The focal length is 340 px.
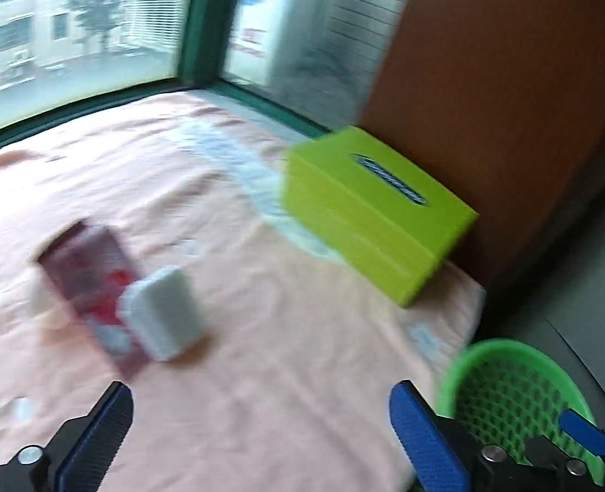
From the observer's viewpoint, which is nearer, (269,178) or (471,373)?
(471,373)

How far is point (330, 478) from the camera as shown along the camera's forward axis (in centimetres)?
22.1

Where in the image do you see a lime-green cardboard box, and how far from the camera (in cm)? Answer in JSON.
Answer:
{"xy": [376, 215], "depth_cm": 35.0}

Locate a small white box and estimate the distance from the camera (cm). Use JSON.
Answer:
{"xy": [166, 311], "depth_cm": 24.2}

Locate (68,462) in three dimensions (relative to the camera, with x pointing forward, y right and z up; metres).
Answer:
(0.054, -0.055, -0.050)

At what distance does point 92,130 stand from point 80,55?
0.19m

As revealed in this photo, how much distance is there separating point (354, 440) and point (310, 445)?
40 mm

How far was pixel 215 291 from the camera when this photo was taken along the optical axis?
0.32 metres

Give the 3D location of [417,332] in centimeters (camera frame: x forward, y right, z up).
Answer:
(36.3, 13.3, -9.4)

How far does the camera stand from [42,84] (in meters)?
0.45

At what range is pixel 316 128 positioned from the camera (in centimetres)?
67.1

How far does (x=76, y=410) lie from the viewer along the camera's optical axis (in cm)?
19.7

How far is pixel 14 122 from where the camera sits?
0.44 m

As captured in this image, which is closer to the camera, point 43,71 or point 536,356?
point 536,356

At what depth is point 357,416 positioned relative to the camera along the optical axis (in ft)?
0.88

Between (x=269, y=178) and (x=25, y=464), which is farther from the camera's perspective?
(x=269, y=178)

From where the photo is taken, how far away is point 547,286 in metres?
0.65

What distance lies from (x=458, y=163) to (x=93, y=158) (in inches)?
20.55

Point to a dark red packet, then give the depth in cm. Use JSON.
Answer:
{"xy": [89, 275], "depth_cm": 23.1}

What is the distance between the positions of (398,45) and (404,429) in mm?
456
